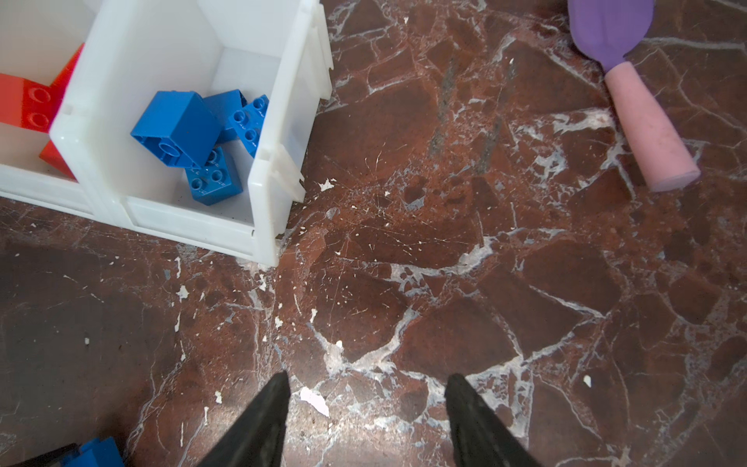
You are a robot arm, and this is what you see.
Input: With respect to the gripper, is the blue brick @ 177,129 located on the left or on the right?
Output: Left
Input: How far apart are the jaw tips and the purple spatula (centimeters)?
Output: Approx. 33.2 cm
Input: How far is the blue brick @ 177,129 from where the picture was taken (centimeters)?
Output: Approx. 17.4 cm
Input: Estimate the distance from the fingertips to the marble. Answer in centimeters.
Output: Approx. 15.6 cm
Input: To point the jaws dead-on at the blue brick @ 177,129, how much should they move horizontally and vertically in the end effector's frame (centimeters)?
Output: Left by 12.6 cm; up by 6.8 cm
